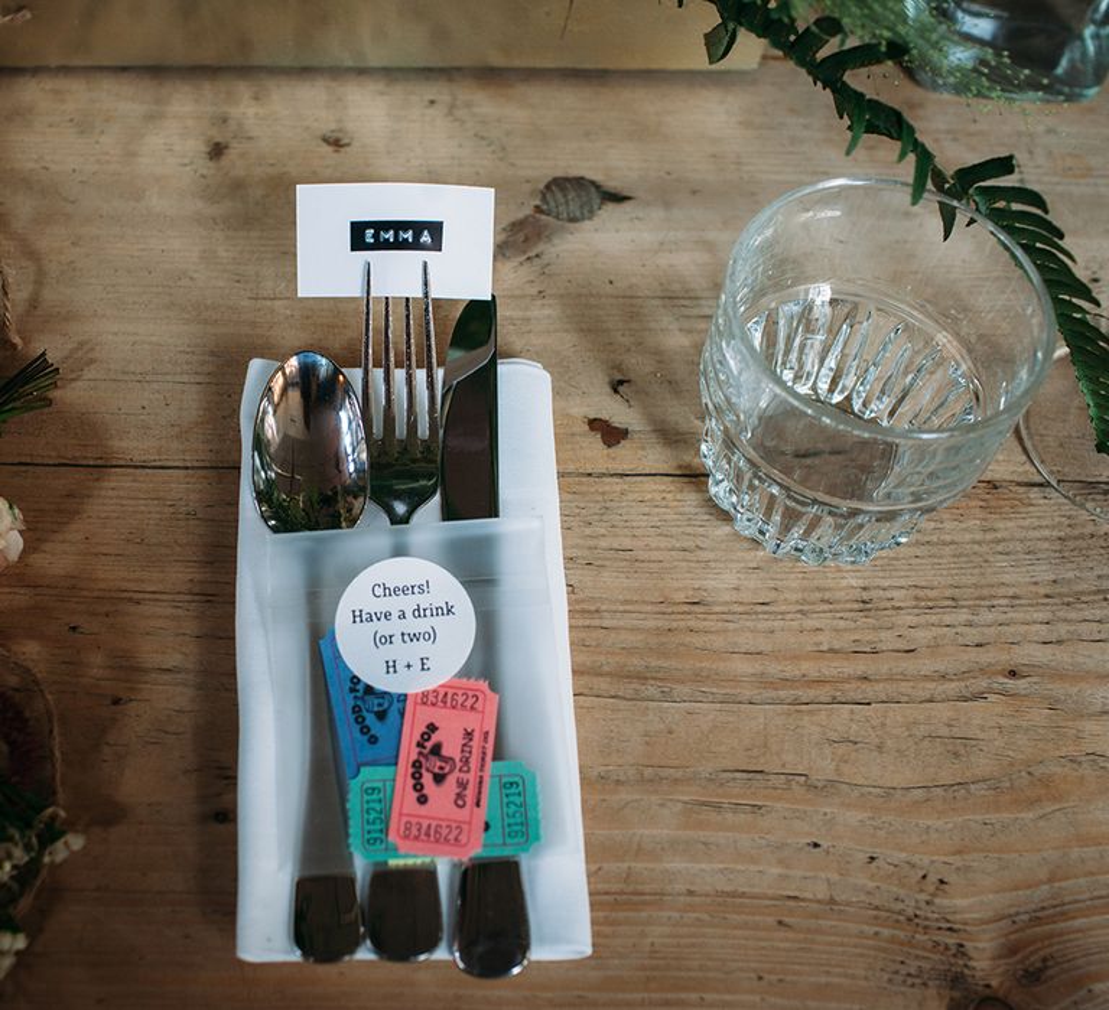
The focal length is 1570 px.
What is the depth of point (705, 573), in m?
0.49
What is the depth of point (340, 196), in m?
0.49
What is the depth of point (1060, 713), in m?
0.47
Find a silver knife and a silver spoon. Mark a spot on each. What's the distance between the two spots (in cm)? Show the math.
Silver knife: at (474, 495), depth ≈ 46.8 cm
Silver spoon: at (301, 502), depth ≈ 46.7 cm
Difference in the image plane ≈ 5.1 cm
Depth difference = 46.8 - 46.7 = 0.1 cm
Total distance = √(difference in the image plane² + depth difference²) = √(5.1² + 0.1²) = 5.1 cm
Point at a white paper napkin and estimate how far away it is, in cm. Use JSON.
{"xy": [283, 701], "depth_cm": 43.9}
